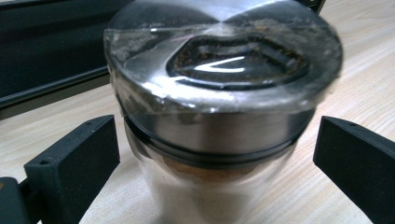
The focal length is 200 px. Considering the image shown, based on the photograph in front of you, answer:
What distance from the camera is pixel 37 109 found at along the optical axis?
186mm

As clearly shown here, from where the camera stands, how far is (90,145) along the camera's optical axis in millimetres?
72

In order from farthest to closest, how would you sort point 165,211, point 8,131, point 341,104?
point 341,104 > point 8,131 > point 165,211

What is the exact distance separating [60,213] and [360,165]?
3.93 inches

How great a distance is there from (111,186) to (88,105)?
0.088 m

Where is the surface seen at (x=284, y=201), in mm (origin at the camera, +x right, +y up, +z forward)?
(60, -62, 139)

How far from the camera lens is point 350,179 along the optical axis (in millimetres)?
76

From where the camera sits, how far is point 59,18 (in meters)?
0.266

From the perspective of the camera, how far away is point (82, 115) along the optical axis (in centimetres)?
18.4

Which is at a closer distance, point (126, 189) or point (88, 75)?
point (126, 189)

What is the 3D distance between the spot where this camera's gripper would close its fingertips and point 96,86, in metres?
0.151

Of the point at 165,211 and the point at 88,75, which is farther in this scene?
the point at 88,75

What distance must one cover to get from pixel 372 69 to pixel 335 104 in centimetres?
10.3

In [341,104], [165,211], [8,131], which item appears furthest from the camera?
[341,104]

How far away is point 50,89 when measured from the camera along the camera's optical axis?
18.4 cm

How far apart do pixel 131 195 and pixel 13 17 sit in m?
0.294

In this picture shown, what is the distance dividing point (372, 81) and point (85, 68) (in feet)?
1.056

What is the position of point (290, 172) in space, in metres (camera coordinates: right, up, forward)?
(0.070, -0.046, 0.153)

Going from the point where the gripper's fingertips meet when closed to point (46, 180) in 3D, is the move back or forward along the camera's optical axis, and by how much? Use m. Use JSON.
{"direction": "back", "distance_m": 0.058}

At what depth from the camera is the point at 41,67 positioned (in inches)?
7.77

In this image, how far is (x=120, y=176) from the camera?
0.482 ft

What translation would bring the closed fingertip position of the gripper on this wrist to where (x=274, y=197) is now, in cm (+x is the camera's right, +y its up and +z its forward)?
(4.4, -5.2, 2.7)

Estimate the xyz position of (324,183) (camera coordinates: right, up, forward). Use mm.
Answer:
(94, -52, 148)

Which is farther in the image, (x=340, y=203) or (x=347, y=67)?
(x=347, y=67)

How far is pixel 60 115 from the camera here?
0.601 feet

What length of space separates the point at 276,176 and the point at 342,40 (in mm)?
272

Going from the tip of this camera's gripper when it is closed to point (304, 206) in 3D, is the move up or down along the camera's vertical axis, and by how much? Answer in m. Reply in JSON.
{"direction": "down", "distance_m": 0.057}
